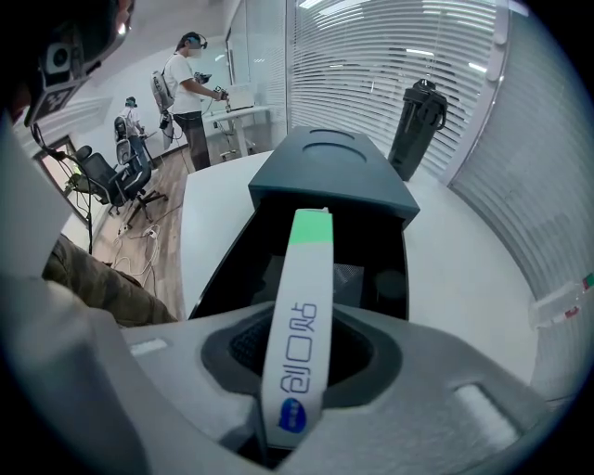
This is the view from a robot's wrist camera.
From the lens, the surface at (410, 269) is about 13.6 cm away.
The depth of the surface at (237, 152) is 205.7 cm.
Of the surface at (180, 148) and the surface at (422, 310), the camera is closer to the surface at (422, 310).
